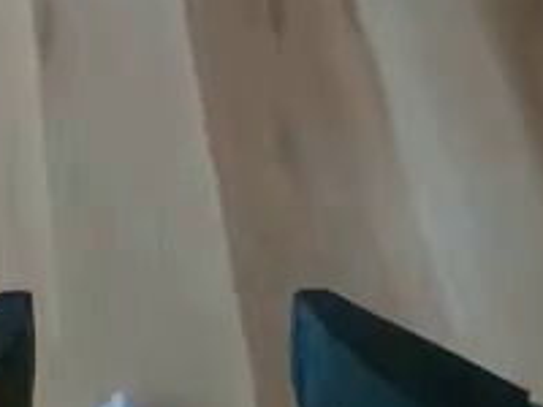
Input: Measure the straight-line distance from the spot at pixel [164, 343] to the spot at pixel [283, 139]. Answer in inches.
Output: ~2.3 inches
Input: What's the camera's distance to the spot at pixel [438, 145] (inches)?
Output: Estimated at 8.5 inches.
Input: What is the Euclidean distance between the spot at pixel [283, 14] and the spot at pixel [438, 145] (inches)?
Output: ~2.1 inches
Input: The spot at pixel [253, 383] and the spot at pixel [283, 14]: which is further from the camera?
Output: The spot at pixel [283, 14] is the farther one.
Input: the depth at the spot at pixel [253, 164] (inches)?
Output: I'd say 8.7 inches.
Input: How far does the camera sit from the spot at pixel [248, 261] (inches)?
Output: The depth is 8.3 inches.
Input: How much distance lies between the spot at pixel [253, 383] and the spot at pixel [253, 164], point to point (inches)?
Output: Around 2.1 inches, point to point.
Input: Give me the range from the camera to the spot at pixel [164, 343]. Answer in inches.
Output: About 8.1 inches from the camera.
